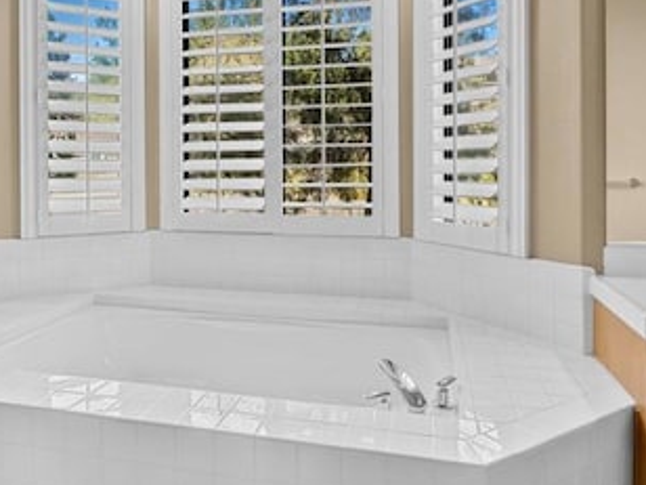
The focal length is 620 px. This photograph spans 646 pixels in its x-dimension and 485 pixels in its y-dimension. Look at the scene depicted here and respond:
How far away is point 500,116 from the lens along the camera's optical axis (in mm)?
2334

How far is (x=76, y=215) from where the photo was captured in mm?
2907

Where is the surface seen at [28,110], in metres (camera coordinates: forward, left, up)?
(2.74, 1.36, 0.61)

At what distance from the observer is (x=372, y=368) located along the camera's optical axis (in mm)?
2497

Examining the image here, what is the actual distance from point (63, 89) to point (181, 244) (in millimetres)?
928

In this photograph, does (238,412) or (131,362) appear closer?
(238,412)

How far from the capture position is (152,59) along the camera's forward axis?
2966 millimetres

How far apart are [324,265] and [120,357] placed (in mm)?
985

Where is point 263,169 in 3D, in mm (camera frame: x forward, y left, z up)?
(2896, 288, 355)

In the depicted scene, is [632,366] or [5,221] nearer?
[632,366]

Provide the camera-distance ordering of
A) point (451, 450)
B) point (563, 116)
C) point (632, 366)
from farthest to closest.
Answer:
point (563, 116), point (632, 366), point (451, 450)

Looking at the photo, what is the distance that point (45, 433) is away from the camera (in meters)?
1.69

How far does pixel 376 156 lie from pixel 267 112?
0.55 meters

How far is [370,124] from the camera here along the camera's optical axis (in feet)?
9.11

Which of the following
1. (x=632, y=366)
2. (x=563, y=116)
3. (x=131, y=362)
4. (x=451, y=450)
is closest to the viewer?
(x=451, y=450)

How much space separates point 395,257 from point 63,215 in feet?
5.14

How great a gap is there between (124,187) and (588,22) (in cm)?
215

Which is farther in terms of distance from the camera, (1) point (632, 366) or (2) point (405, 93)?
(2) point (405, 93)

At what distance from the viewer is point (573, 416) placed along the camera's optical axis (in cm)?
168

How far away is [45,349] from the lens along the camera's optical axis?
2.41 metres

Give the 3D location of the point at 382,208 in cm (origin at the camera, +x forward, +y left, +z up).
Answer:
(284, -26, 16)

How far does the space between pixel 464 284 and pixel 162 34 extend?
185 cm

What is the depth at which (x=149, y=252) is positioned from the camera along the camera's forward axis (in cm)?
308
